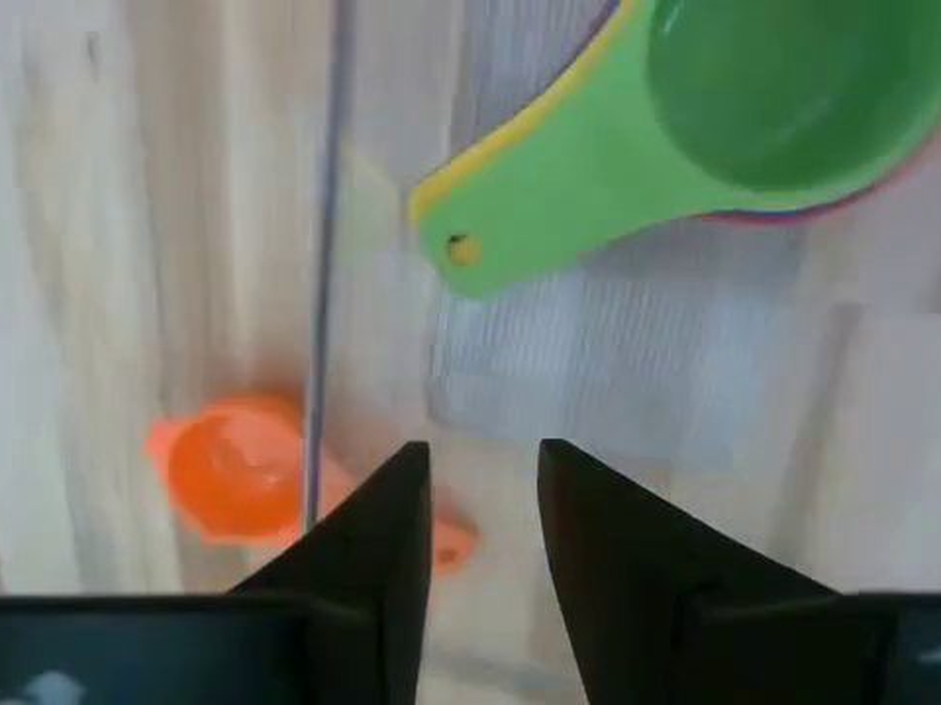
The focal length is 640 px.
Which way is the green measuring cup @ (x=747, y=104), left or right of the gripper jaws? Right
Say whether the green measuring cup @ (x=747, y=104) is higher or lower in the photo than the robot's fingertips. Higher
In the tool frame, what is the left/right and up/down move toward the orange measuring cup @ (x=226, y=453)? Left 8.5 centimeters, down 5.9 centimeters
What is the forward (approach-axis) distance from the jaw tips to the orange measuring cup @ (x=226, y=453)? Roughly 11.6 centimeters
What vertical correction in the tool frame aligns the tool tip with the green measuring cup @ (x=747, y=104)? Up 6.1 centimeters
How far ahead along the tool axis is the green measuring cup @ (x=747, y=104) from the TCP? Roughly 5.2 centimeters
